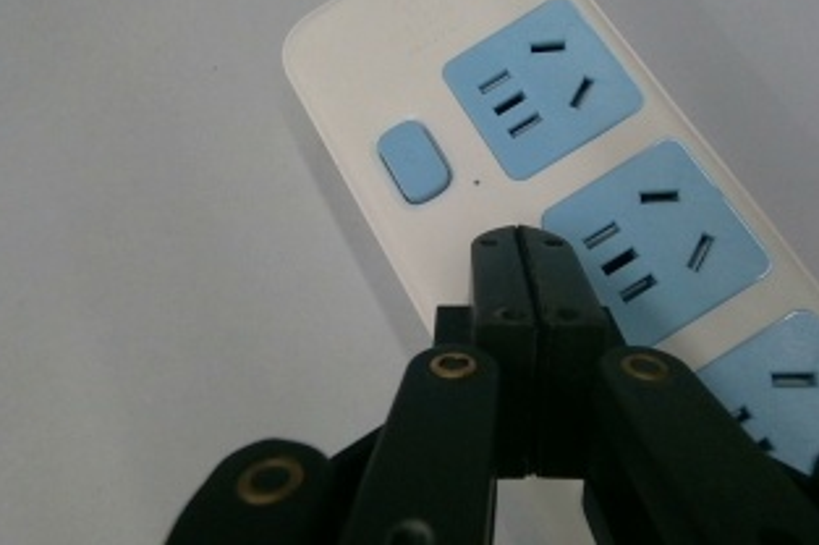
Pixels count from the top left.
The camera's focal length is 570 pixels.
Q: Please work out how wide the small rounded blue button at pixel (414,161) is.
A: 12 millimeters
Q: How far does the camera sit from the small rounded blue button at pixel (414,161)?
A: 125 millimeters
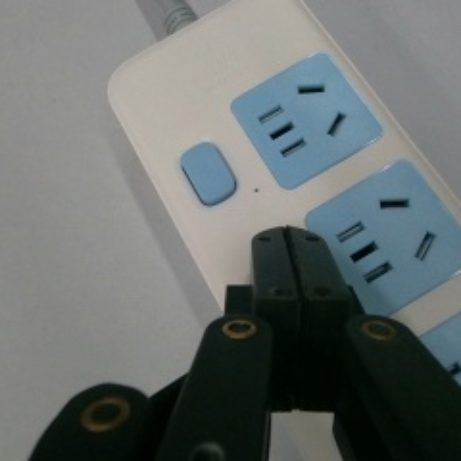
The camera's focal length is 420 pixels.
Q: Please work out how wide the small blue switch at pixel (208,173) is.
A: 12 millimeters
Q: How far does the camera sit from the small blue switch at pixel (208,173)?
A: 120 millimeters
